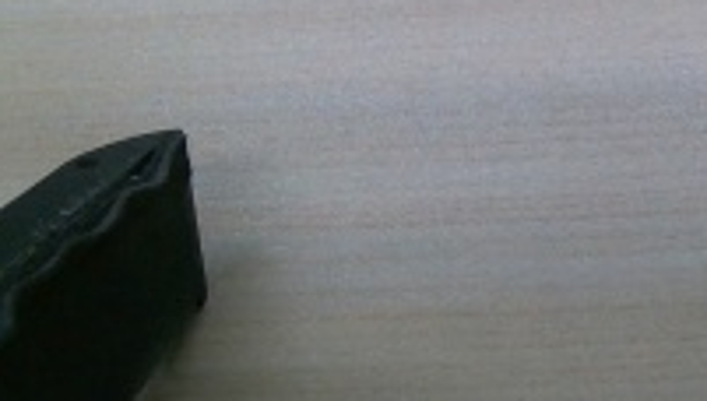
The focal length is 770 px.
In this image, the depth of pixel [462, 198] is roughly ten centimetres.
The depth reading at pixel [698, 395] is nine centimetres.
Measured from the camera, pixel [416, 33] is eleven centimetres away.
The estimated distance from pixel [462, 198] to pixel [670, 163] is three centimetres.
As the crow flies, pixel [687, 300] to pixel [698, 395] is one centimetre.
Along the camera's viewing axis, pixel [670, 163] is ten centimetres out.
